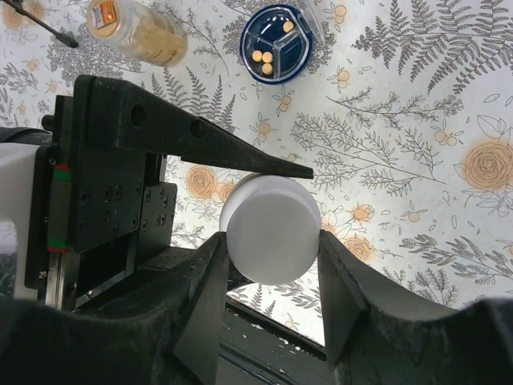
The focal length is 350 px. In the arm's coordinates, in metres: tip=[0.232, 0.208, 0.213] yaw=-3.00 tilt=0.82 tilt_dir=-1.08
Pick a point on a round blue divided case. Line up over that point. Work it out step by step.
Round blue divided case: pixel (264, 38)
Where the gripper would land: (272, 239)
Gap right in the image ~ -0.082 m
Gap up in the image ~ 0.151 m
Image right, in the arm's axes = (cos(yaw), sin(yaw)) = (cos(-3.00), sin(-3.00)) = (-0.990, -0.141)
Image up, in the arm's axes = (-sin(yaw), cos(yaw)) = (0.141, -0.990)
Move = gap right * image right + gap up * image up = -0.082 * (-0.990, -0.141) + 0.151 * (0.141, -0.990) = (0.102, -0.138) m
New position = tip + move = (0.232, 0.208) + (0.102, -0.138) = (0.334, 0.070) m
Length of the move = sqrt(0.102**2 + (-0.138)**2) = 0.172 m
Lined up before the move (within 0.02 m)? 0.172 >= 0.02, so no
